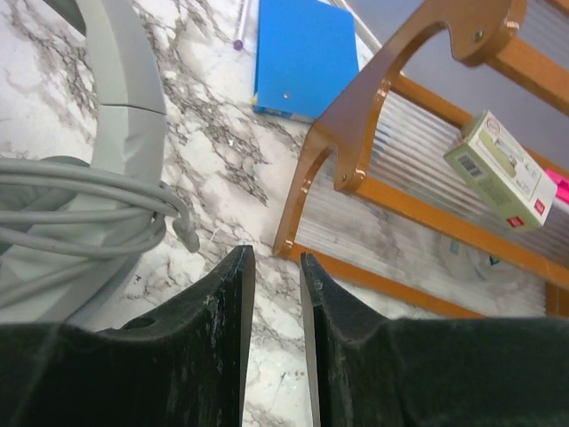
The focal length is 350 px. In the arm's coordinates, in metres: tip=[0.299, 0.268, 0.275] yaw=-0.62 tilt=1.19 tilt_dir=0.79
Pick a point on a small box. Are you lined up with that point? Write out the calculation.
Small box: pixel (489, 159)
Where the gripper would land if lowered straight down: (196, 299)
Offset right in the picture ≈ 0.235 m
Offset up in the picture ≈ 0.119 m
Picture right, in the arm's axes = (cos(yaw), sin(yaw)) = (cos(-0.62), sin(-0.62)) = (0.814, -0.581)
Picture up, in the arm's axes = (-sin(yaw), cos(yaw)) = (0.581, 0.814)
Move = offset right × picture right + offset up × picture up = 0.235 × (0.814, -0.581) + 0.119 × (0.581, 0.814) = (0.260, -0.040) m
New position = tip + move = (0.299, 0.268) + (0.260, -0.040) = (0.559, 0.228) m
Distance to move = √(0.260² + (-0.040)²) = 0.263 m
Lined up (within 0.02 m)? 0.263 ≥ 0.02, so no
